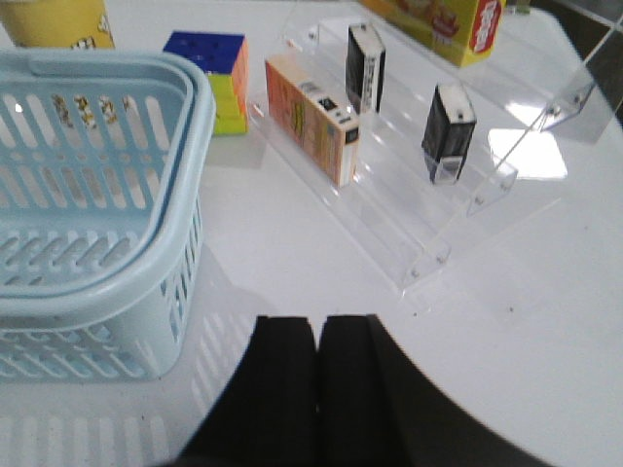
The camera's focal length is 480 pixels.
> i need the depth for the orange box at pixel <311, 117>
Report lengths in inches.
19.9 inches.
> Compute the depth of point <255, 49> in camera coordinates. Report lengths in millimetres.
Point <255, 49> sits about 713 millimetres away.
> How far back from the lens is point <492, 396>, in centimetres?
Looks like 38.8 centimetres.
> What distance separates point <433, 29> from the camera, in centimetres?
I'd estimate 43.7 centimetres.
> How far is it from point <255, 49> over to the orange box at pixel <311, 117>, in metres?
My estimate is 0.266 metres.
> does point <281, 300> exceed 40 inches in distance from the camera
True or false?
false
